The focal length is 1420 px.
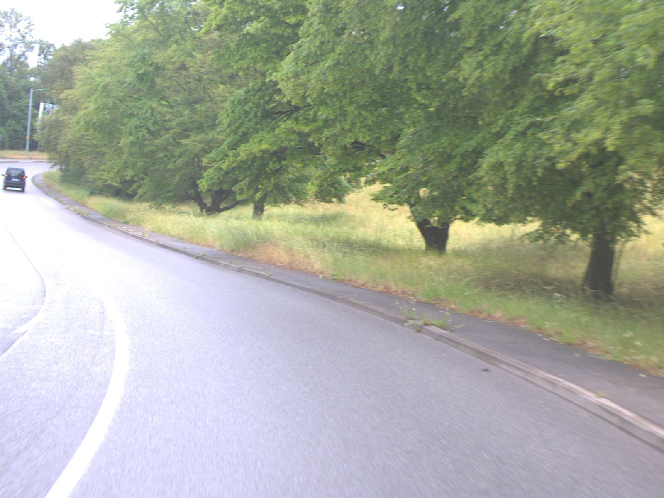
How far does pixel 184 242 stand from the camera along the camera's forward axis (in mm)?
45720

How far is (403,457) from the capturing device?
30.6 ft

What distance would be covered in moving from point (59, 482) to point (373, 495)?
1811 mm

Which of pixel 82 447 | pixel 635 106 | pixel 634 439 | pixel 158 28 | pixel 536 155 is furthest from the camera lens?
pixel 158 28

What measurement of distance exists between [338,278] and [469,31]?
24.3 feet

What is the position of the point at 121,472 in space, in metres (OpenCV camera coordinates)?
(-1.30, 1.37, 8.82)

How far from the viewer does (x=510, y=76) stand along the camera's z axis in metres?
22.4

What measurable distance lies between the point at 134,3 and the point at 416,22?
47.2 meters

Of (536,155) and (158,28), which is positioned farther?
(158,28)

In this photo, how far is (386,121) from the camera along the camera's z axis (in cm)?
2470

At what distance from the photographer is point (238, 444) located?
969 cm

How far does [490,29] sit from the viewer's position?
22.5 metres

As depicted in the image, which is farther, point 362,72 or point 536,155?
point 362,72

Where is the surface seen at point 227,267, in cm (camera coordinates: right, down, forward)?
(-250, 45, 3397)

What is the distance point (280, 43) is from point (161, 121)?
104 feet

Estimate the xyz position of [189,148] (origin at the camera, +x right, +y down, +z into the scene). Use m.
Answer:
(-6.74, -4.69, 67.06)

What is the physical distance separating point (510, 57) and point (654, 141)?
341 inches

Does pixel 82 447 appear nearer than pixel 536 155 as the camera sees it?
Yes

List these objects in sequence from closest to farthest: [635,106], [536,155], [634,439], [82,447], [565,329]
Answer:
[82,447] < [634,439] < [635,106] < [565,329] < [536,155]

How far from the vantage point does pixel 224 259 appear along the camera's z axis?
120ft

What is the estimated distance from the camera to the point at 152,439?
32.2 feet

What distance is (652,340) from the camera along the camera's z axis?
14.6 metres

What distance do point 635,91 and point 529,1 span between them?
8941 mm
